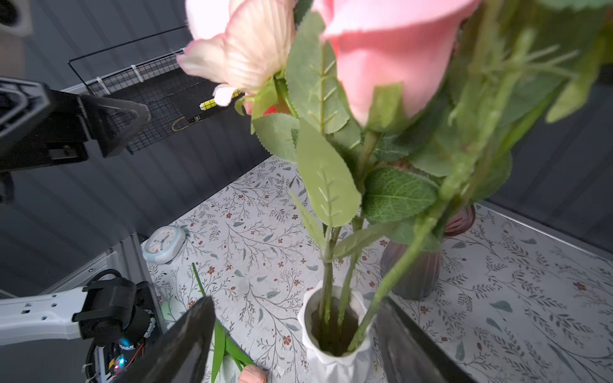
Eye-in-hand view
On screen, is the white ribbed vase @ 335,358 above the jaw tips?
No.
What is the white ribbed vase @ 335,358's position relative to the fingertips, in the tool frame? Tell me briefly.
Approximately 3.6 cm to the right, 11.8 cm down and 4.0 cm forward.
